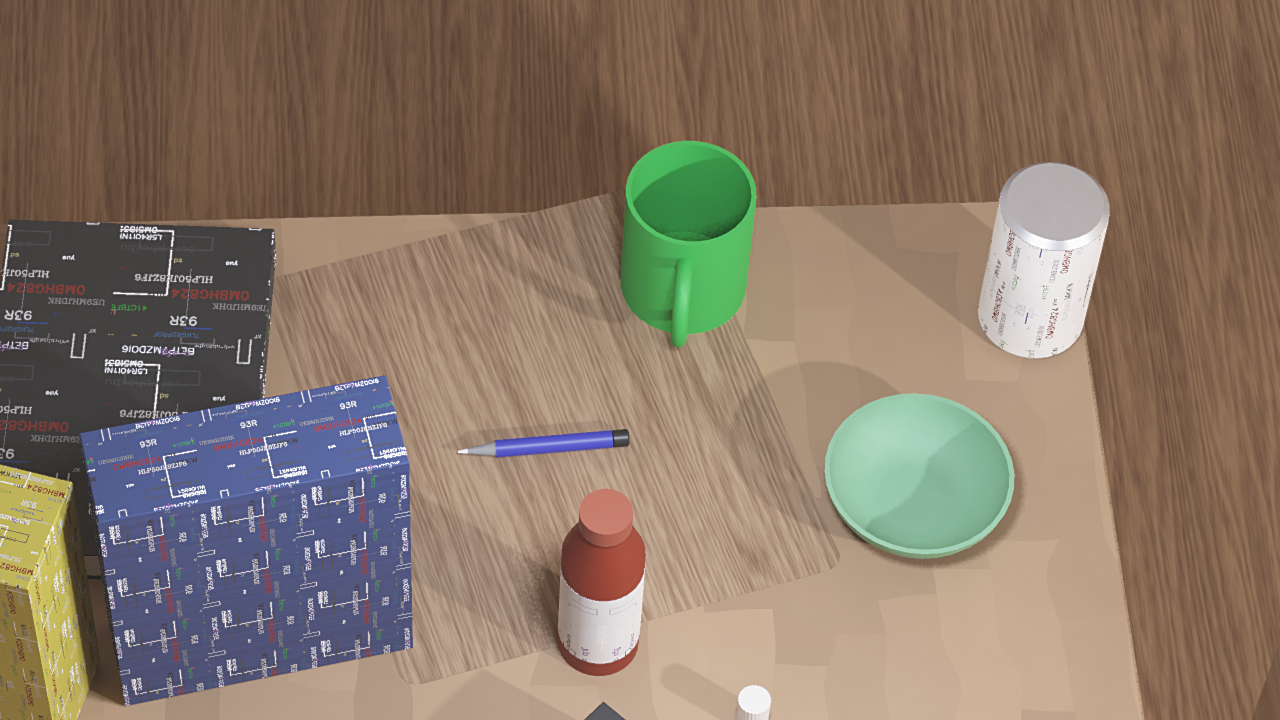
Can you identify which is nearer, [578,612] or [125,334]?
[578,612]

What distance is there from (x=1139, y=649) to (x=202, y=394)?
1.281 m

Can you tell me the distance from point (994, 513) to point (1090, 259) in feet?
0.536

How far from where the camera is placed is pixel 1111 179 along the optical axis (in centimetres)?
358.4

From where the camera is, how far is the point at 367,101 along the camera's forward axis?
360.1 cm

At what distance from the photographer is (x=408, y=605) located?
7.030 ft

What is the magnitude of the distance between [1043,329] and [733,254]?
0.197m

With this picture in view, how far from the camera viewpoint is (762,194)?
355.7 cm

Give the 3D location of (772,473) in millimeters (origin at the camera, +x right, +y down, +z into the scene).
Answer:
(80, 69, 2263)

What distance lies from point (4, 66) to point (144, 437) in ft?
5.432

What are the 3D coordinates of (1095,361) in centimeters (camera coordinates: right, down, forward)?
(42.2, 0.1, 346.4)

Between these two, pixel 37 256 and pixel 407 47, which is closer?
pixel 37 256

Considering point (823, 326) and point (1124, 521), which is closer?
point (823, 326)

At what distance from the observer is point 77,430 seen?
2228 mm

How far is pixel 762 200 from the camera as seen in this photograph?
3.553 meters

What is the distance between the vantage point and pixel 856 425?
225.4 cm

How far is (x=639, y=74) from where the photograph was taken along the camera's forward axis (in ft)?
11.919
